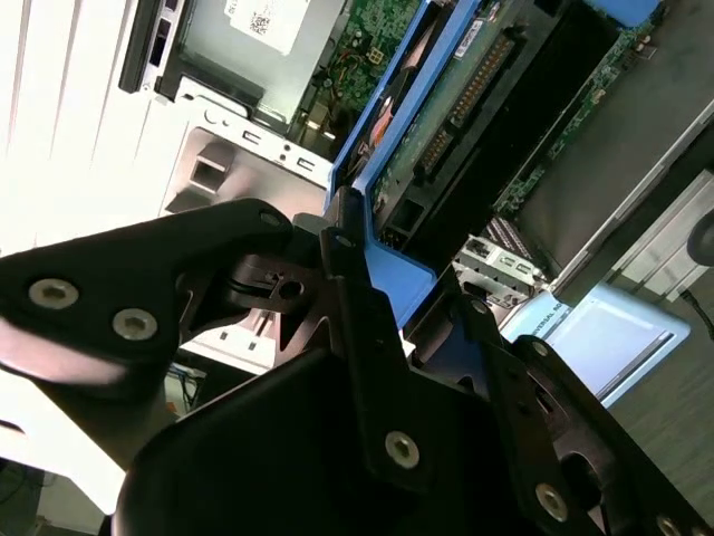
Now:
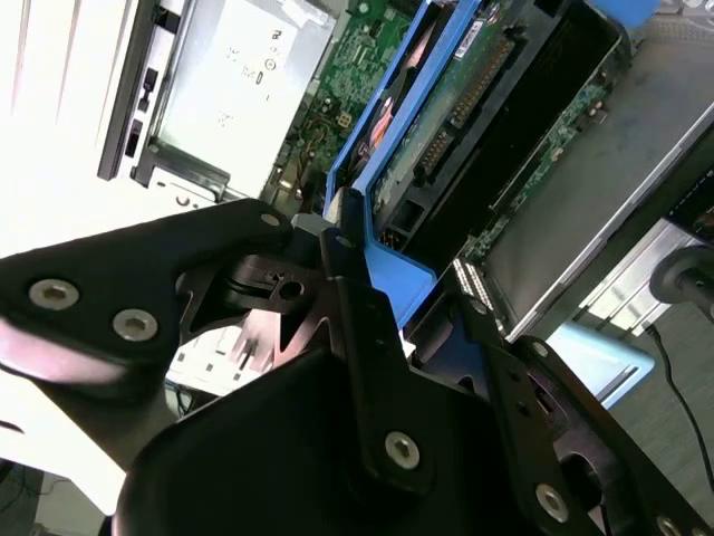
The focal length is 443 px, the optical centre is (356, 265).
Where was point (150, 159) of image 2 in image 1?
[177, 68]
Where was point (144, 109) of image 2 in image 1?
[172, 7]
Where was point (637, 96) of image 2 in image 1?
[694, 23]
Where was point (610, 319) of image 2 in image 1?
[644, 283]
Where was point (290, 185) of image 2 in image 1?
[318, 126]
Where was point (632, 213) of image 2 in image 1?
[699, 135]
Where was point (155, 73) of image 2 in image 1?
out of view
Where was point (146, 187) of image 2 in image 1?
[172, 100]
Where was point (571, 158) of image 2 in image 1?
[614, 100]
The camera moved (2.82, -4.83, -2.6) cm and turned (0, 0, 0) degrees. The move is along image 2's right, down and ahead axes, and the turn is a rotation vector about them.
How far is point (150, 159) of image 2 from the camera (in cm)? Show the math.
Same point in image 1: (177, 68)
Lens distortion: small
Without the rotation = (177, 68) rotated by (0, 0, 0) degrees = (177, 68)
Disparity in y = 68 - 159 = -91 px
Pixels from centre = 68 - 265 = -197 px
Depth = (focal length * move down - pixels from centre * move ahead) / disparity = (443 * (-4.83) - (-197) * (-2.6)) / (-91) = (-2139.69 - 512.2) / (-91) = -2651.89 / (-91) = 29.1 cm
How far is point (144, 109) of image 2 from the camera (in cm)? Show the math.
Same point in image 1: (172, 7)
Lens distortion: small
Without the rotation = (172, 7) rotated by (0, 0, 0) degrees = (172, 7)
Disparity in y = 7 - 109 = -102 px
Pixels from centre = 7 - 265 = -258 px
Depth = (focal length * move down - pixels from centre * move ahead) / disparity = (443 * (-4.83) - (-258) * (-2.6)) / (-102) = (-2139.69 - 670.8) / (-102) = -2810.49 / (-102) = 27.6 cm
